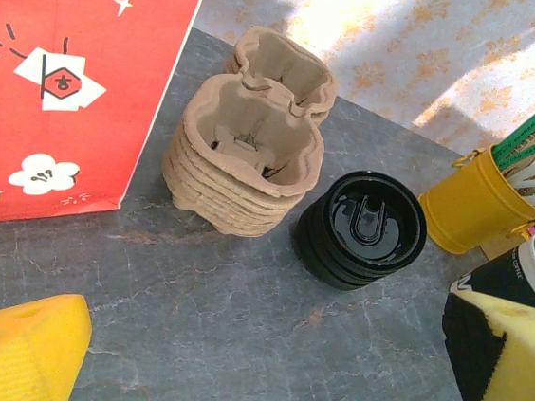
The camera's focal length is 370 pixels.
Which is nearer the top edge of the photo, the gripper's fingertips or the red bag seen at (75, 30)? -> the red bag seen at (75, 30)
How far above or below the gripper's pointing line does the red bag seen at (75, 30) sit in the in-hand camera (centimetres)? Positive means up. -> 5.9
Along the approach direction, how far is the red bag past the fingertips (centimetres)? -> 9.7
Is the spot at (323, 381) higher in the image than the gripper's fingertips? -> no
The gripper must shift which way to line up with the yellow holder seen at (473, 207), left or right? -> right
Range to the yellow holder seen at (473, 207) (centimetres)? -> 42.9
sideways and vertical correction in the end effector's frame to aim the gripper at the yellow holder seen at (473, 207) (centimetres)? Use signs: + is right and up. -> [24.3, -14.9]
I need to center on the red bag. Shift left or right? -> left
